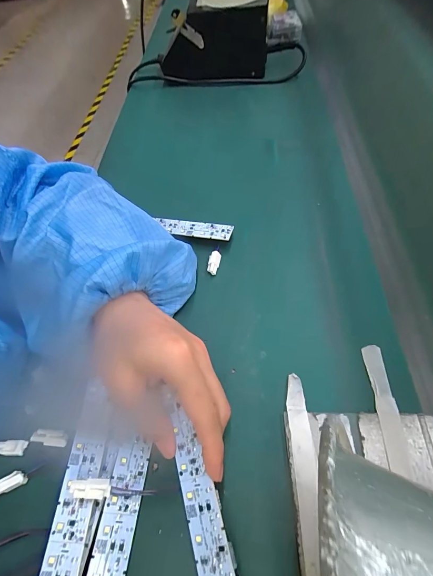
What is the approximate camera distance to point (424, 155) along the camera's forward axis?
2.594 feet

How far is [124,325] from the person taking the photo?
216 mm

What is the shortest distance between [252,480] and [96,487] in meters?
0.11

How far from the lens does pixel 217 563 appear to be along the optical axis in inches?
6.98

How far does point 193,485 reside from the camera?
19.6 cm

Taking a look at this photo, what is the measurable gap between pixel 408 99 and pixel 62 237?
2.822 ft

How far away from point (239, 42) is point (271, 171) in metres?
0.27

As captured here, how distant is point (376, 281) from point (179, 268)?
0.783 ft

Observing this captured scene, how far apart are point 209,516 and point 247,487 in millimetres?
38

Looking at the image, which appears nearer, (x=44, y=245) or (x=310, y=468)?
(x=310, y=468)

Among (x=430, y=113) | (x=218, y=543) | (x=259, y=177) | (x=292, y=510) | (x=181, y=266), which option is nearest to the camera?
(x=218, y=543)

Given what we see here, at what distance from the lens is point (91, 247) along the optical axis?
0.26 meters

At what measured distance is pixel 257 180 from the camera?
1.685 ft

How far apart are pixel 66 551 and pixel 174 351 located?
0.475 ft

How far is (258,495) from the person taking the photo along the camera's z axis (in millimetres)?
211

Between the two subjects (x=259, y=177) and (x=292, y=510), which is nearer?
(x=292, y=510)

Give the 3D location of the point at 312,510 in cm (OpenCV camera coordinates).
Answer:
(6.4, 14.9, 19.8)

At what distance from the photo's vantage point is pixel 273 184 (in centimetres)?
50.1

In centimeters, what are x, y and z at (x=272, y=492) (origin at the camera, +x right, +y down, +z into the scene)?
(4.0, 14.5, 21.0)

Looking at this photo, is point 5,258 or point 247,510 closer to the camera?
point 247,510

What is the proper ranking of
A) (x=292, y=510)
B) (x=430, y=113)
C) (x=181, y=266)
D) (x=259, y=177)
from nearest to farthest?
1. (x=292, y=510)
2. (x=181, y=266)
3. (x=259, y=177)
4. (x=430, y=113)

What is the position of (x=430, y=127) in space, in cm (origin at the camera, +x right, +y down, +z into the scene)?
(52.0, -39.2, 73.3)

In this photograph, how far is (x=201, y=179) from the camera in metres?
0.55
